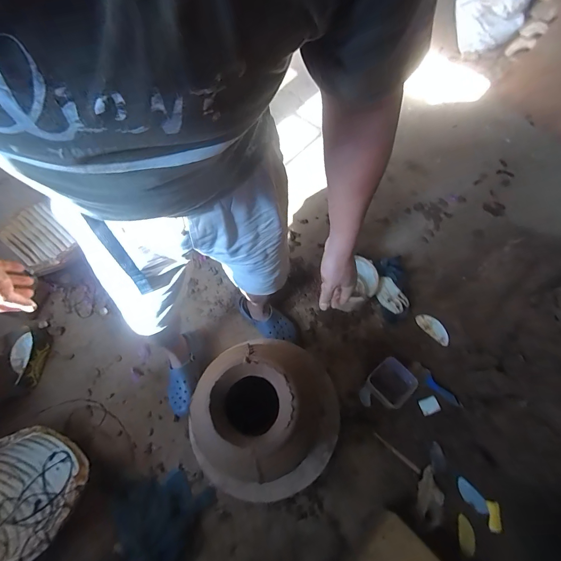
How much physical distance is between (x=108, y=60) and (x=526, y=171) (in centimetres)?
197.4

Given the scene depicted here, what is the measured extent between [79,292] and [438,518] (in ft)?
4.804

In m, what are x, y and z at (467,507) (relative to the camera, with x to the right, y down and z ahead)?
(0.564, 0.686, 0.992)

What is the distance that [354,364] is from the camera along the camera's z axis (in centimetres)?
117.9

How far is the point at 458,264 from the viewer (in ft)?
4.333

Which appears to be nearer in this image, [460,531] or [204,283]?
[460,531]

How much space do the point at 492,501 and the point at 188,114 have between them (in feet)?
4.189

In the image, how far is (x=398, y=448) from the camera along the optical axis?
1062 millimetres

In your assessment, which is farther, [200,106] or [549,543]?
[549,543]

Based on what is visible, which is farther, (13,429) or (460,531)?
(13,429)

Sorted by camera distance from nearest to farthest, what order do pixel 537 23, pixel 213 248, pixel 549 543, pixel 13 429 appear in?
pixel 213 248
pixel 549 543
pixel 13 429
pixel 537 23

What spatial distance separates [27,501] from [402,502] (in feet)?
3.798

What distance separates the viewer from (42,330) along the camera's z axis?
1.257 meters

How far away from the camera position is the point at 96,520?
998mm

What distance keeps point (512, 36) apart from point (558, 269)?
122.9 cm

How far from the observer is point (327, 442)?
0.832 meters

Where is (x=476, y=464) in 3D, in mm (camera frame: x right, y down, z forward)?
(610, 572, 1021)

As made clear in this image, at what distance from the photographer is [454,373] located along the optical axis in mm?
1128

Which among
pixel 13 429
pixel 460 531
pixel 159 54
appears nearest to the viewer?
pixel 159 54

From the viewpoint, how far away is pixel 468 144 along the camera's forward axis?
5.013 feet

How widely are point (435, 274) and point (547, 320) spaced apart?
0.387 meters

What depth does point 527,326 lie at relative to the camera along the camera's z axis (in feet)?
3.737

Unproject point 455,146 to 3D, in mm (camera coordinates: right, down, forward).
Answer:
(825, -634, 1548)
